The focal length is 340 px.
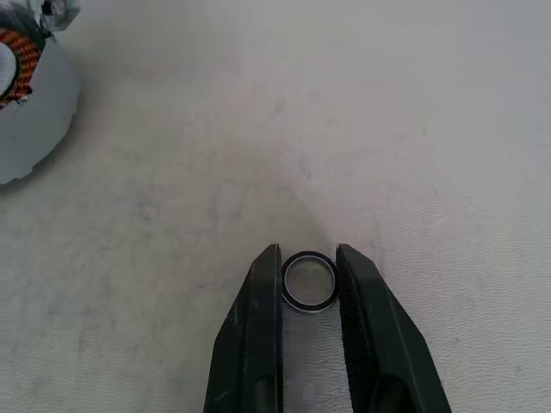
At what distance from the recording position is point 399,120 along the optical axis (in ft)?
0.457

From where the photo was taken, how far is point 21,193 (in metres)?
0.125

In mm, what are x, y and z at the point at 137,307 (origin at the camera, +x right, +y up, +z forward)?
(-41, -31, 105)

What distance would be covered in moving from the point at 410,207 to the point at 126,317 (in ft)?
0.330

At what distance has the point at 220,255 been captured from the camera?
0.113 metres

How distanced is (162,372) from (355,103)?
0.122 m

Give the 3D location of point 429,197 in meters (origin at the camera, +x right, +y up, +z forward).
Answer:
(0.057, 0.003, 0.122)

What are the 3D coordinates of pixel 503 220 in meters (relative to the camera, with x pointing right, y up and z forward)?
(0.081, -0.005, 0.118)

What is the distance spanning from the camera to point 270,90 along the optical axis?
0.497 ft

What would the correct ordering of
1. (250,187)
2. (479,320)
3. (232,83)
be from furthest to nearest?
(232,83) → (250,187) → (479,320)

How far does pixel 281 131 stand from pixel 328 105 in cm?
2.4

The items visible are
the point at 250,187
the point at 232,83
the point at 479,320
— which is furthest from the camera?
the point at 232,83

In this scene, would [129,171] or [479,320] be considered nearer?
[479,320]

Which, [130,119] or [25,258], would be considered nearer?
[25,258]

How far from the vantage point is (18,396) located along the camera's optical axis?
94mm

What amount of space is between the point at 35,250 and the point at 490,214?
15.7 cm

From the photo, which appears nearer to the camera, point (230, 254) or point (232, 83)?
point (230, 254)

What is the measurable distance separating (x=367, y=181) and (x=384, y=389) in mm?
78

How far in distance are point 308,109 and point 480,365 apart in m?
0.108

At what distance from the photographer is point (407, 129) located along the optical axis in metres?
0.137

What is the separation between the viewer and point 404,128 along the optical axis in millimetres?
137

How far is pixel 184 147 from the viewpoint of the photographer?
13.5 cm

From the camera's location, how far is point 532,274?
10.8 centimetres
